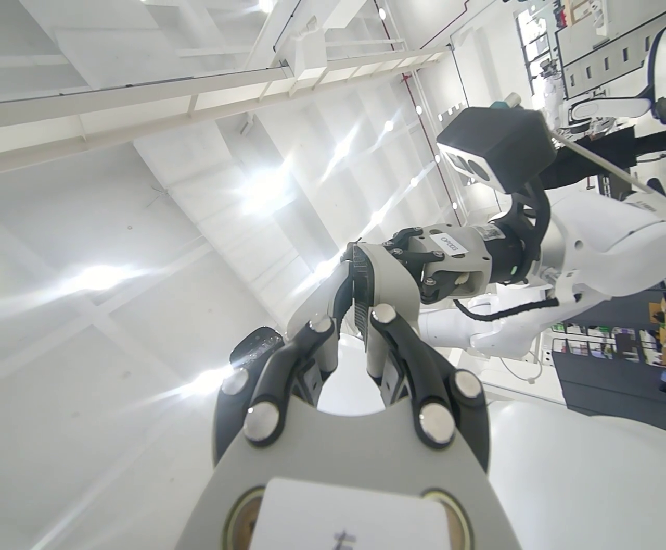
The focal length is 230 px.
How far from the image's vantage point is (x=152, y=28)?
229.4 cm

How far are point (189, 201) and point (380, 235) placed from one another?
3.438 metres

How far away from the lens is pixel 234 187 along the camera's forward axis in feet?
9.901

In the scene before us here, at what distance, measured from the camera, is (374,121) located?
5137mm

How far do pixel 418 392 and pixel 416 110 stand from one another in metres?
7.408

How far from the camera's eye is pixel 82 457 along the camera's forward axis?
6.904 ft

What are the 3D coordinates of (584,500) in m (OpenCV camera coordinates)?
(0.225, 0.237, 0.222)

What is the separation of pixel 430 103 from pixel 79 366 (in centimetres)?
792.0

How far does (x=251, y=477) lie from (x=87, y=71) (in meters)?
3.327

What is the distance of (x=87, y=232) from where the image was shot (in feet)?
7.427

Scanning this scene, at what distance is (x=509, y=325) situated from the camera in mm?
445

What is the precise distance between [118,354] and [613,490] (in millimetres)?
3479

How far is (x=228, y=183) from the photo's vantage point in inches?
117.42

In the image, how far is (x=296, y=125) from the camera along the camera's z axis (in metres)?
3.978

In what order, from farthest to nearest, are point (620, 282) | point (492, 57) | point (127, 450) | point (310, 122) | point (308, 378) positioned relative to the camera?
point (492, 57) > point (310, 122) > point (127, 450) > point (620, 282) > point (308, 378)

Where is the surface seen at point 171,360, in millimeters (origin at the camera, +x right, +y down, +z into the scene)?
(-2047, 1160, 2612)

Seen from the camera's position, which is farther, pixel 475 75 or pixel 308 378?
pixel 475 75

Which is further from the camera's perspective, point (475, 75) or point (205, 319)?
point (475, 75)

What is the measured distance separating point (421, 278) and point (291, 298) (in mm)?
3511

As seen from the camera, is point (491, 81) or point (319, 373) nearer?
point (319, 373)

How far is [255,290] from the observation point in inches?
122.57

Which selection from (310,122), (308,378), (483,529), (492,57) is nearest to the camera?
(483,529)

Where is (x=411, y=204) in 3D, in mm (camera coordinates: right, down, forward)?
(1463, -1299, 5774)
